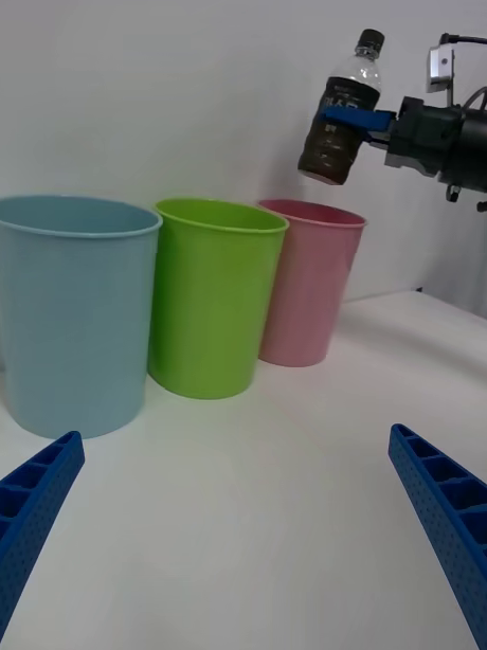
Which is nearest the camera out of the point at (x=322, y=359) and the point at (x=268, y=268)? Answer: The point at (x=268, y=268)
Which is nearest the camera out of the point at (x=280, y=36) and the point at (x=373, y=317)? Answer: The point at (x=280, y=36)
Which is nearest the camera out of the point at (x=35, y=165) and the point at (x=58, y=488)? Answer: The point at (x=58, y=488)
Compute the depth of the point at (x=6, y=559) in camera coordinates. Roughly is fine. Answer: Roughly 4 inches
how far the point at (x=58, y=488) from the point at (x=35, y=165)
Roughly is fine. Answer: Roughly 17 inches
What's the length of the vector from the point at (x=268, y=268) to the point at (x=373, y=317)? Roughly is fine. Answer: Roughly 17 inches
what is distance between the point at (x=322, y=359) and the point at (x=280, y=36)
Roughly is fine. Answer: Roughly 18 inches
